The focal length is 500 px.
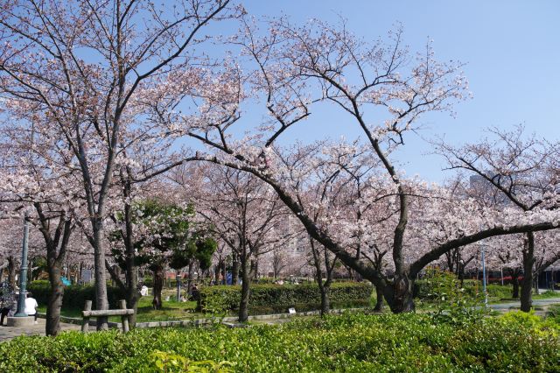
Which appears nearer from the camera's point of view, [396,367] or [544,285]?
[396,367]

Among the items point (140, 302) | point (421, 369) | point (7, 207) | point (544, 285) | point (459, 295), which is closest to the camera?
point (421, 369)

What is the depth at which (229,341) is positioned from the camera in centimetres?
482

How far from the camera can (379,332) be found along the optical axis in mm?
5227

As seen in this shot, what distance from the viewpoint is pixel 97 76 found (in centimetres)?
909

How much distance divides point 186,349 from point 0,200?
7.44m

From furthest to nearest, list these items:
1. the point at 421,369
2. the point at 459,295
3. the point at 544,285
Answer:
the point at 544,285
the point at 459,295
the point at 421,369

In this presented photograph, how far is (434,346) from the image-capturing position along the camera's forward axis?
4.86m

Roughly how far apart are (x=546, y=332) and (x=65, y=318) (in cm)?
1785

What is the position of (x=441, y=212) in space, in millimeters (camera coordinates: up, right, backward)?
(-830, 5192, -16062)

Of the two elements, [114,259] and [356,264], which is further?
[114,259]

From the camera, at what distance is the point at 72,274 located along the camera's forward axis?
54219 millimetres

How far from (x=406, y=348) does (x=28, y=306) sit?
17.0m

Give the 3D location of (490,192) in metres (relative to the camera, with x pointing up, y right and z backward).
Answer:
(-0.31, 11.38, -27.02)

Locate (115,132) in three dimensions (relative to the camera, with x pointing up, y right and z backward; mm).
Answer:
(891, -2715, -8266)

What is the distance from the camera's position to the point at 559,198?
1314 centimetres

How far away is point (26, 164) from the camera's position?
13.2 m

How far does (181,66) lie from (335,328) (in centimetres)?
538

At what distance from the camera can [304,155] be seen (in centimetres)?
1953

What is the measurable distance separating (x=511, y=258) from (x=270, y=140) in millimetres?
24405

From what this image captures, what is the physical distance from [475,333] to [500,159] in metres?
12.0

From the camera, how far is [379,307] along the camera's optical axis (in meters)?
21.3
